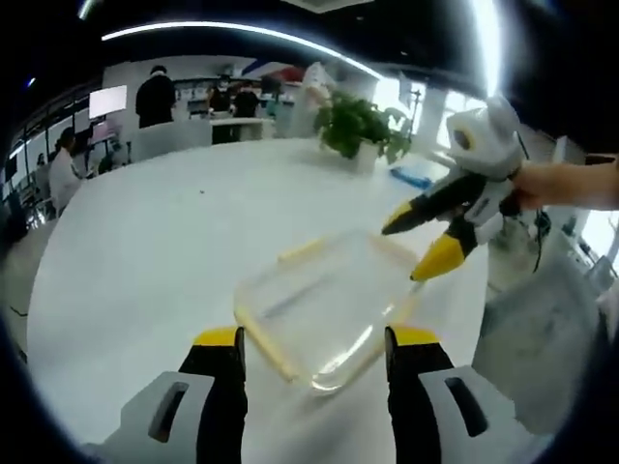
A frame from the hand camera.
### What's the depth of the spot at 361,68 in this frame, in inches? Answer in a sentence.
The camera sees the spot at 361,68 at a depth of 141.7 inches.

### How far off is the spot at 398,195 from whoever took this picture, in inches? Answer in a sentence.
From the viewpoint of this photo, the spot at 398,195 is 23.3 inches away.

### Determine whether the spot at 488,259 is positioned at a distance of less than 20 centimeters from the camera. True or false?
false

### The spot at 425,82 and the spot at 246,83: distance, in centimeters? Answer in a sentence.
The Euclidean distance from the spot at 425,82 to the spot at 246,83 measures 404.6 centimeters.

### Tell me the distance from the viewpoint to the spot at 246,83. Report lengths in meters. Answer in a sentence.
The spot at 246,83 sits 3.040 meters from the camera.

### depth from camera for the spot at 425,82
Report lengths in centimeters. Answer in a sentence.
The estimated depth of the spot at 425,82 from the camera is 339.9 centimeters.

